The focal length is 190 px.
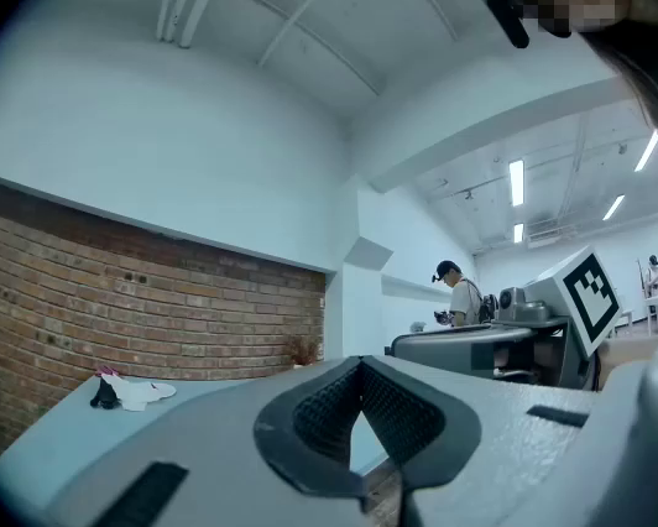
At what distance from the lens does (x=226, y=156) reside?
3.117ft

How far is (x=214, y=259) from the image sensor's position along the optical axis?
949 mm

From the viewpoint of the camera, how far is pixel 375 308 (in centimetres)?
137.1

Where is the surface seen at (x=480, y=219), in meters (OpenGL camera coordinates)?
(3.298, 0.998, -3.256)

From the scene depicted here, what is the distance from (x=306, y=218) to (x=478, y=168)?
2751 millimetres

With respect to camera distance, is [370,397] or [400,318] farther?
[400,318]

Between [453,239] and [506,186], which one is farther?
[453,239]

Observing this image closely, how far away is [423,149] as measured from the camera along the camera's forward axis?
41.58 inches

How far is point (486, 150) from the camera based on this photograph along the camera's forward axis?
1.785 meters

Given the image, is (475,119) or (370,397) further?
(475,119)

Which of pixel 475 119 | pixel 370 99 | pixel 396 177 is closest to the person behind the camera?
pixel 475 119

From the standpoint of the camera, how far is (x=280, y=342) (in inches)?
42.12

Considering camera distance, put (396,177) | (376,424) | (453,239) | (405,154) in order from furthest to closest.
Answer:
1. (453,239)
2. (396,177)
3. (405,154)
4. (376,424)

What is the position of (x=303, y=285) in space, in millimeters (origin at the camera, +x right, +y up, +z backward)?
(-174, -147, -1269)

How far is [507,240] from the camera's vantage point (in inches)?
146.56

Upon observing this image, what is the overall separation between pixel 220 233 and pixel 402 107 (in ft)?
5.670

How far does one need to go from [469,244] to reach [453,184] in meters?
2.603

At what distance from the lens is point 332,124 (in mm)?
1661

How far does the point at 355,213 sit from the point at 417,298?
1.658 metres

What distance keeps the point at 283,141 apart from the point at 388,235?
3.514 ft

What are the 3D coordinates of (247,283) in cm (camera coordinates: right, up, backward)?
(-46.3, -11.5, -104.0)

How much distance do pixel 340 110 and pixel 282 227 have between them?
1.635 m

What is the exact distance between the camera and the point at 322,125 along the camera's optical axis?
1.552m
